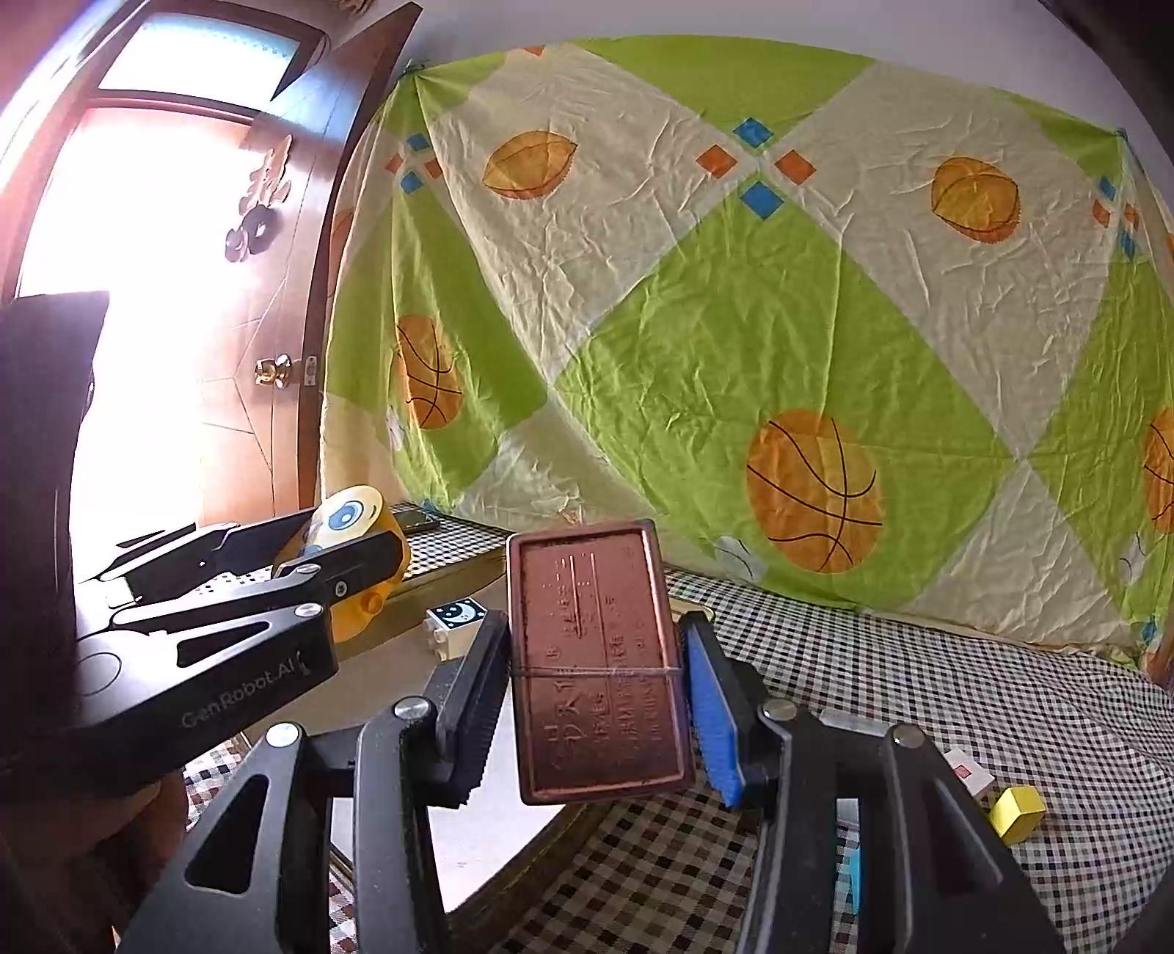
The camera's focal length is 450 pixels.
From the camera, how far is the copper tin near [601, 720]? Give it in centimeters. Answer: 9.7 cm
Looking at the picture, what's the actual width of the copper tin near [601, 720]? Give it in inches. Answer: 1.6 in
